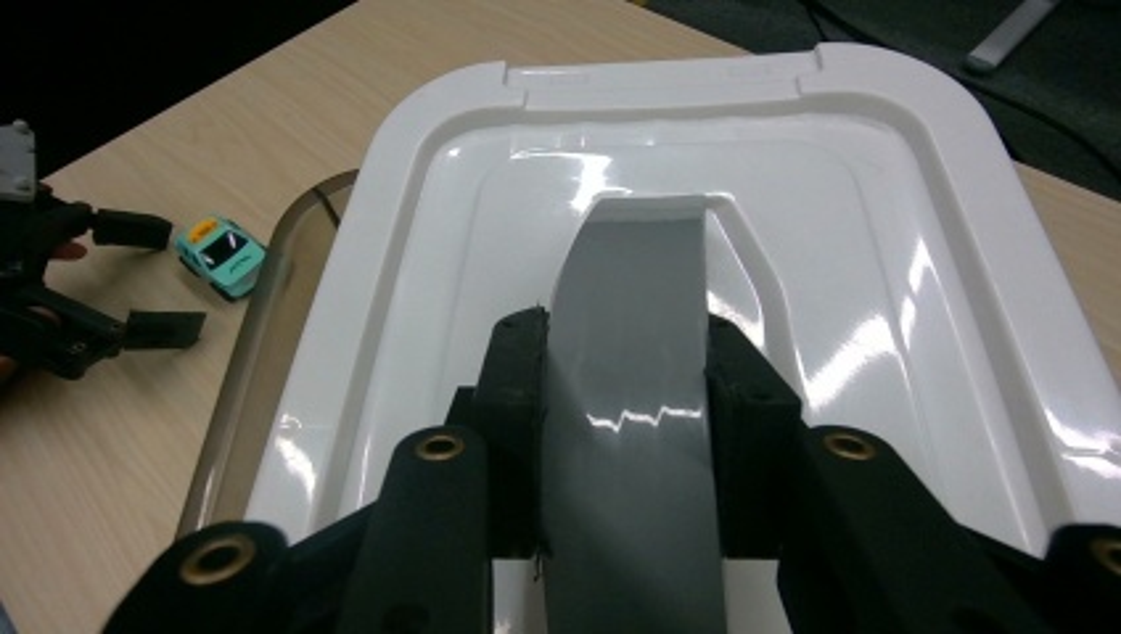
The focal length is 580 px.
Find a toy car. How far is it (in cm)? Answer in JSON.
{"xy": [220, 249], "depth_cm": 36.2}
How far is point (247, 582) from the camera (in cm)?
5.6
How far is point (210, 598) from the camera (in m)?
0.05
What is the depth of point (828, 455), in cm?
7.1
